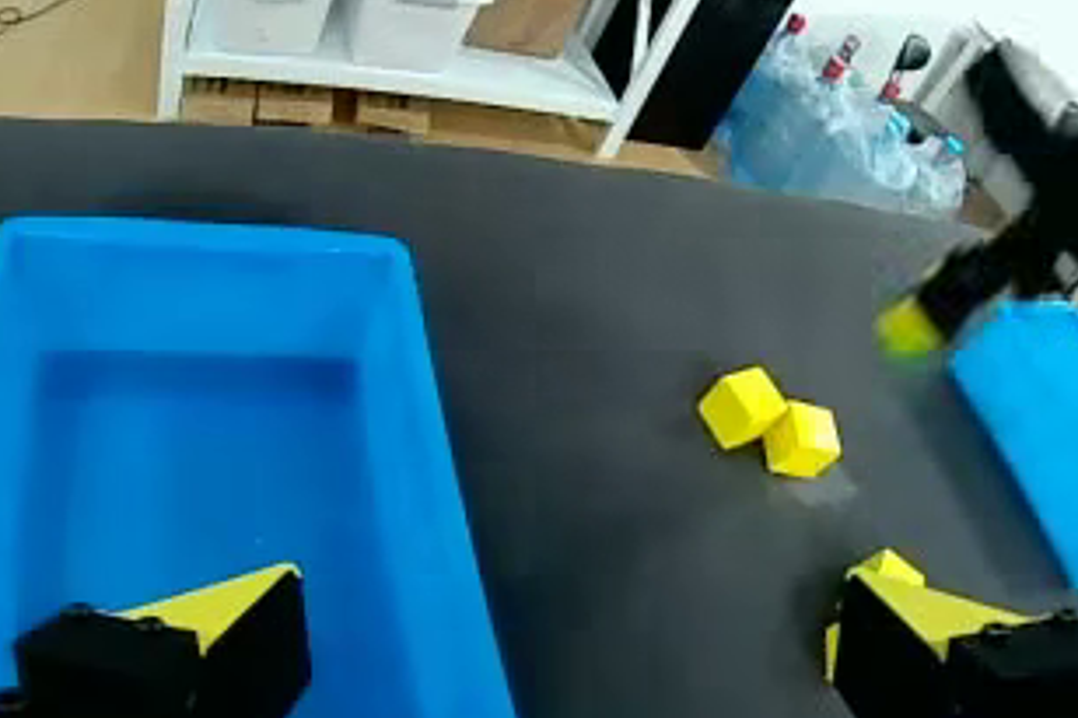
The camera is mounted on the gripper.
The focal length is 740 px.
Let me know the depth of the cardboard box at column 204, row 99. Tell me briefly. Roughly 1394 millimetres.
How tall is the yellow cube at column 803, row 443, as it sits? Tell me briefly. I'd say 29 millimetres.
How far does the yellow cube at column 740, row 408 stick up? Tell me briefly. I'd say 28 millimetres.
